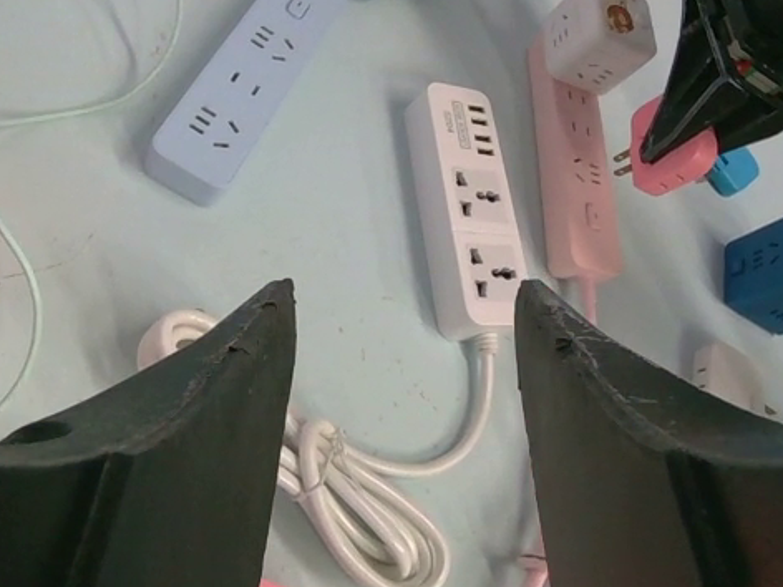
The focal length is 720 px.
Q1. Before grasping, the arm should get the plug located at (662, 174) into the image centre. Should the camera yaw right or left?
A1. right

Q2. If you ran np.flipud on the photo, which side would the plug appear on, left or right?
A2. right

